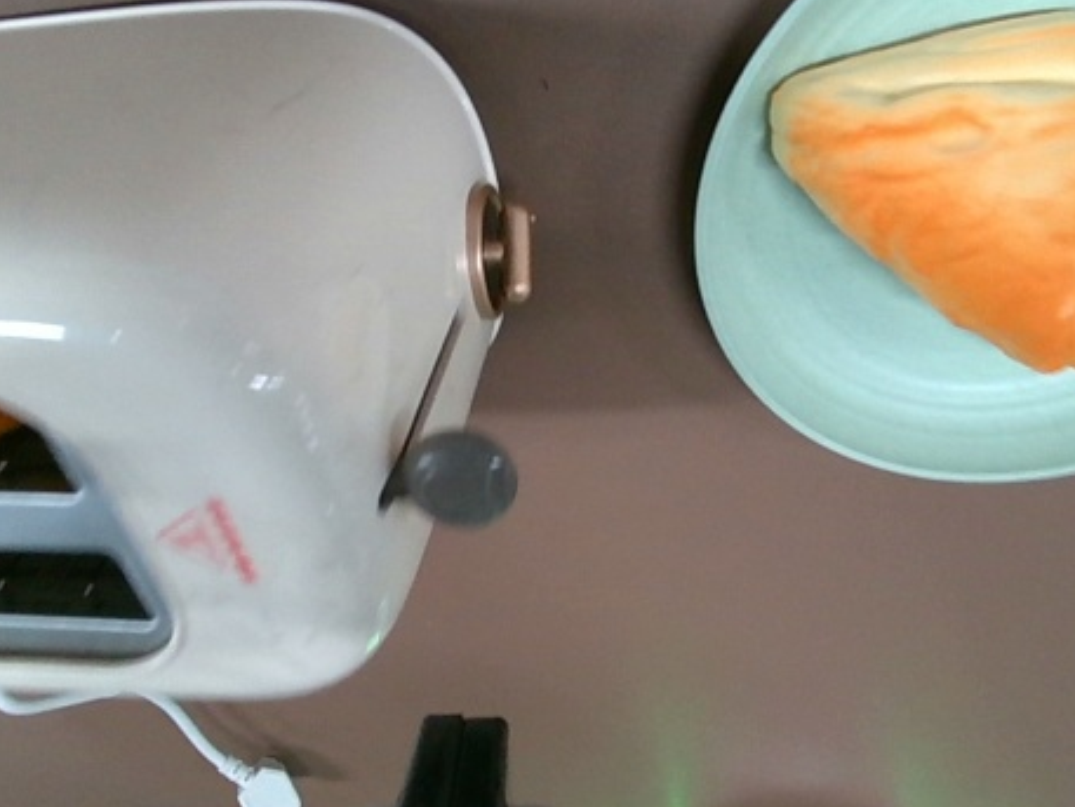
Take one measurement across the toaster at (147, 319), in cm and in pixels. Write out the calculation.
True size ≈ 19.1 cm
Edges: (147, 5), (147, 690)
Size in the image = 690 - 5 = 685 px
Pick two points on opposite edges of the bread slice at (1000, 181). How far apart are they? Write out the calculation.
True size ≈ 9.2 cm
Edges: (995, 22), (1006, 351)
Size in the image = √((1006 - 995)² + (351 - 22)²) = 329 px
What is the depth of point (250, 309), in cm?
16.3
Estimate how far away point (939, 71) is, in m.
0.235
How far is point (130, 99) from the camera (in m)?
0.207
